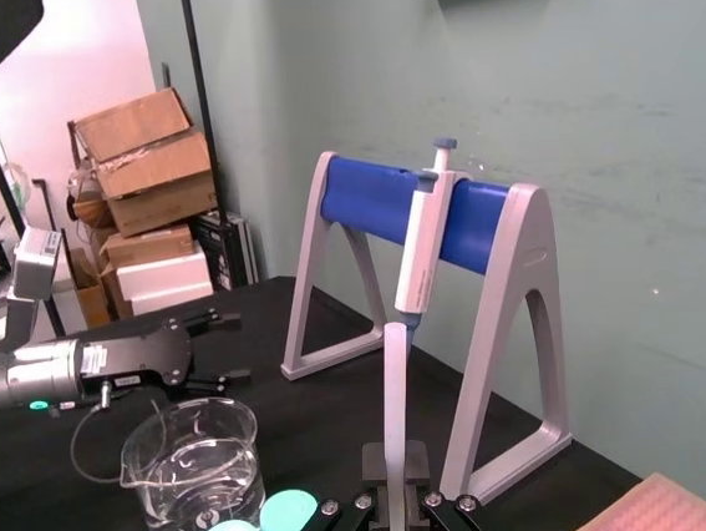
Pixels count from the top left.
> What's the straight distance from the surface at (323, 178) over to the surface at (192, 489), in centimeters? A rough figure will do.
35
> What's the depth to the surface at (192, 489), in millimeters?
313
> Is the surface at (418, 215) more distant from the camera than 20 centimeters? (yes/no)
Yes.
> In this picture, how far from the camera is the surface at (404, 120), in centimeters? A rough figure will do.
97
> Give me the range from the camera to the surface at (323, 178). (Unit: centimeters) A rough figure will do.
56
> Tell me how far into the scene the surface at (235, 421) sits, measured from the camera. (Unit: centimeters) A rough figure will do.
38
